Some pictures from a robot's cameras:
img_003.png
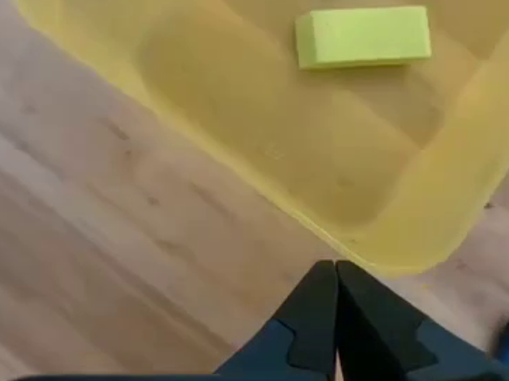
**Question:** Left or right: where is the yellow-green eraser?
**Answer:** Right.

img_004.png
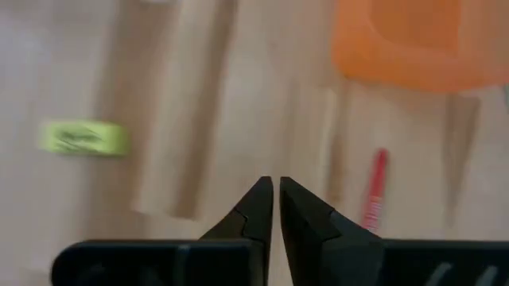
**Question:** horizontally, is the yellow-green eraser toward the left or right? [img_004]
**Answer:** Left.

